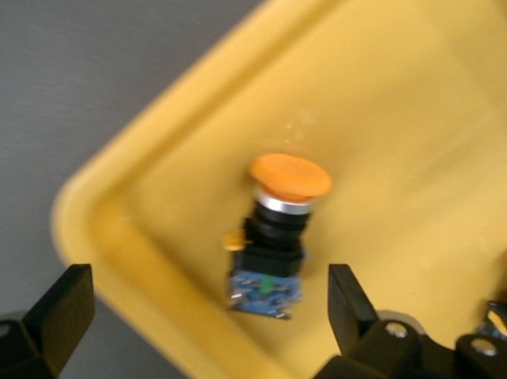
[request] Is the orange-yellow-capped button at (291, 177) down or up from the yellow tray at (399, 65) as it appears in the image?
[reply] down
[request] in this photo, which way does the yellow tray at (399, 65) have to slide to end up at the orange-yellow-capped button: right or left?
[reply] left
